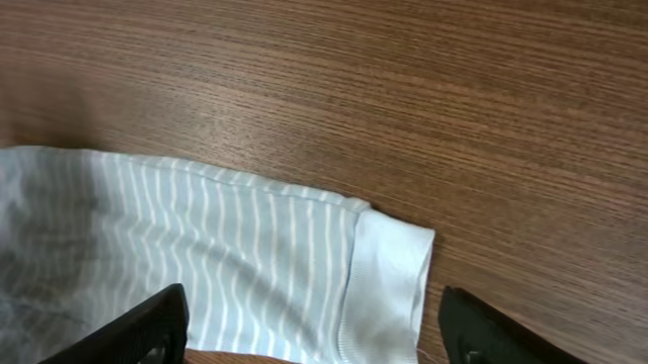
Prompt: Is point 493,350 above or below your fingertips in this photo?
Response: below

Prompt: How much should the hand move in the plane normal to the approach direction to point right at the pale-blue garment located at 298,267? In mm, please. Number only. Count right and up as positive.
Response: (-12, -40)

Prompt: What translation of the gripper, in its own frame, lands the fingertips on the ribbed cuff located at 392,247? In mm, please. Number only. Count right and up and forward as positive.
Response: (33, -22, 57)

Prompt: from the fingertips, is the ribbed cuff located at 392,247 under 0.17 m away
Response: yes

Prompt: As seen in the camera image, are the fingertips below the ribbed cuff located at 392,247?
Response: yes

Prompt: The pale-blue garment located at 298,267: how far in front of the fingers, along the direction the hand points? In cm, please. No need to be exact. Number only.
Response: 6

